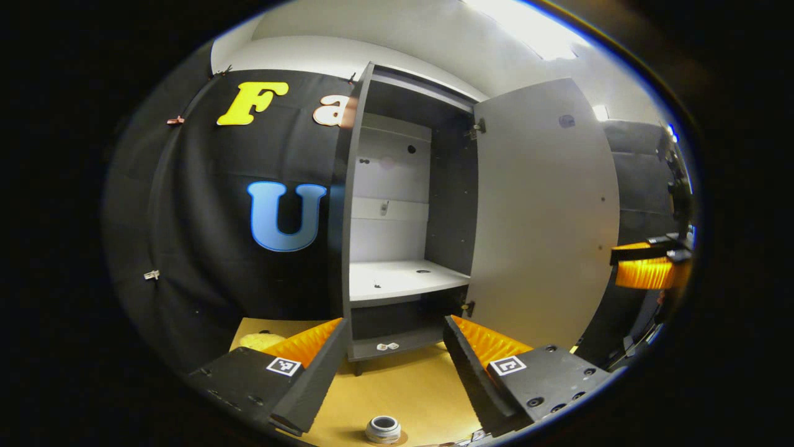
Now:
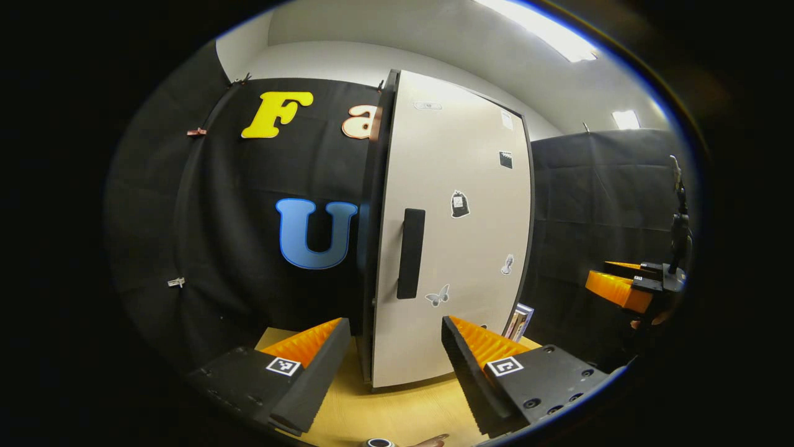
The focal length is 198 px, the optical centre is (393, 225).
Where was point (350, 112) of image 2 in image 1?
[321, 101]
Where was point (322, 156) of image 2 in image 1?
[294, 142]
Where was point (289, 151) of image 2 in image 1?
[263, 137]
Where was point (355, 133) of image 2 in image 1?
[325, 121]
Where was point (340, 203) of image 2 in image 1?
[309, 185]
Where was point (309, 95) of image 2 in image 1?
[284, 86]
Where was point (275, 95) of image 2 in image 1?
[253, 85]
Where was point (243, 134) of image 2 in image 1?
[219, 121]
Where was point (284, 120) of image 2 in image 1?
[259, 108]
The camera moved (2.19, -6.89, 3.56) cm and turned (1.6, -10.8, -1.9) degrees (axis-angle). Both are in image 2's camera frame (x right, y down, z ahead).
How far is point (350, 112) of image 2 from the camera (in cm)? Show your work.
Match in image 1: (321, 101)
Lens distortion: too large to triangulate
Depth ≈ 77.4 cm
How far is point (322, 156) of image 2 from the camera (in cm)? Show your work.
Match in image 1: (294, 142)
Lens distortion: too large to triangulate
Depth ≈ 73.8 cm
